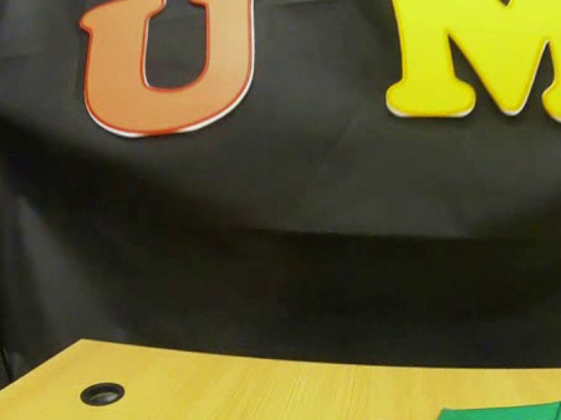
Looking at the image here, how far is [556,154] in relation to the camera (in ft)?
1.18

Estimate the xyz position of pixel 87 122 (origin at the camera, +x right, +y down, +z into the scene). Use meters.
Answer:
(-0.256, -0.145, 0.489)

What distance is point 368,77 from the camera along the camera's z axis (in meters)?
0.41

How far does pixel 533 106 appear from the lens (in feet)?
1.21

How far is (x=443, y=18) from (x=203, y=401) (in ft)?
1.77

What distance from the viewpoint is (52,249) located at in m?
0.54

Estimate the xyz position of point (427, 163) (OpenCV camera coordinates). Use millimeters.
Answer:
(154, -60, 400)

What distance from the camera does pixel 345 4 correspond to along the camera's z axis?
41.8 centimetres

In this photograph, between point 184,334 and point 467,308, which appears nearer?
point 467,308

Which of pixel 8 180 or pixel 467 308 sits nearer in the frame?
pixel 467 308

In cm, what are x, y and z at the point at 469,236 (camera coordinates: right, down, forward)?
(20.4, 2.5, 39.5)

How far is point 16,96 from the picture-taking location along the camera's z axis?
496 mm

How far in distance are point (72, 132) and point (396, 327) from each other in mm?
511

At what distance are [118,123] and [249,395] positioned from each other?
15.97 inches

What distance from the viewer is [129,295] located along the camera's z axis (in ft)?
1.72

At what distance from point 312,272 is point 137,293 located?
0.830 feet

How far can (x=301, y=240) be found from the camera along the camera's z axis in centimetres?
44.7

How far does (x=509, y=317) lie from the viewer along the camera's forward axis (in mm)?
398

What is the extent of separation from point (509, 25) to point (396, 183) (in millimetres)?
269

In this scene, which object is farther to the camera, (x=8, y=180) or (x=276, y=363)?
(x=8, y=180)

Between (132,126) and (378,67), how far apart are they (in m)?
0.31
